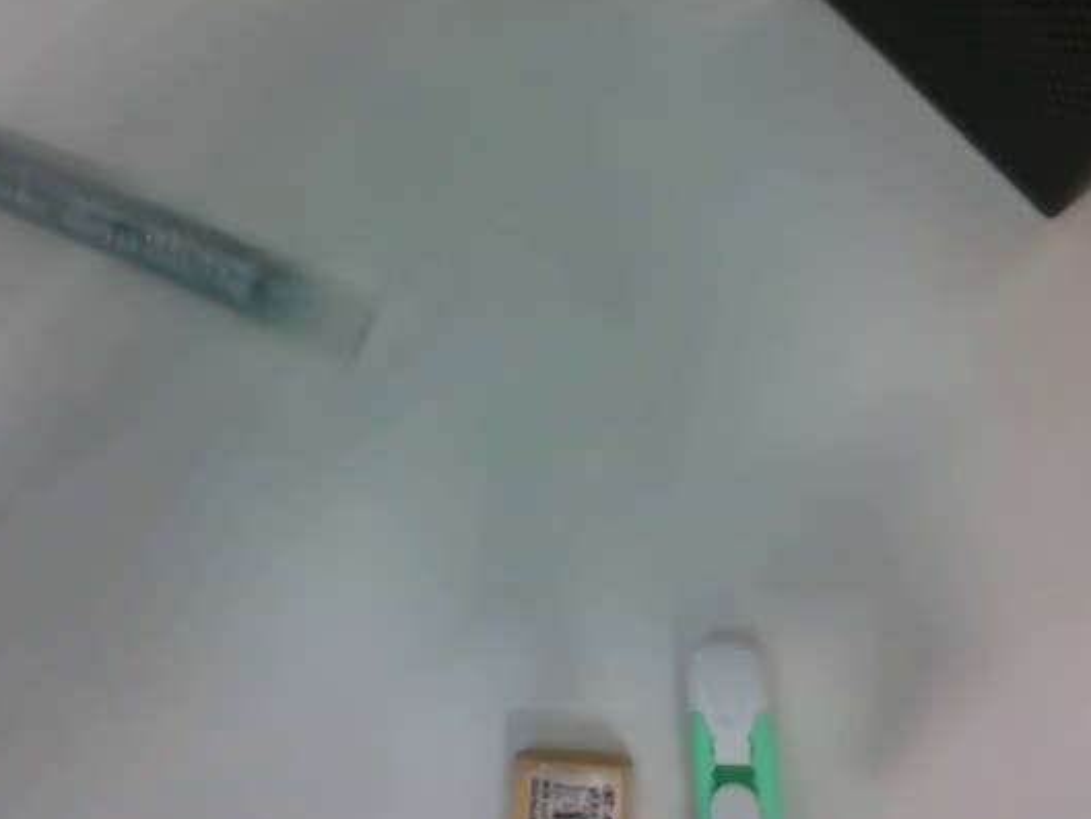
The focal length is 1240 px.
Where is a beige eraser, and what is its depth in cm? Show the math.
Pixel: (570, 795)
Endpoints: (514, 798), (627, 798)
Apparent span = 627 - 514 = 113 px
Real span ≈ 2.1 cm
Distance from the camera = focal length · real span / apparent span = 1240 · 2.1 / 113 = 23.0 cm
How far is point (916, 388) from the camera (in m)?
0.239
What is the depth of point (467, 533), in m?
0.253
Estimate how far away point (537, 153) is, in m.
0.262
